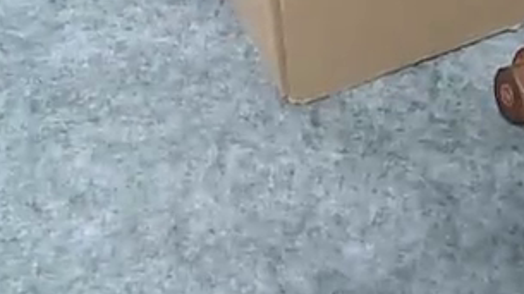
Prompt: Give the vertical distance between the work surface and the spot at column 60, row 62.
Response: It's 0 millimeters up.

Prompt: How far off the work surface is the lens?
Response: The camera is at 171 millimeters.

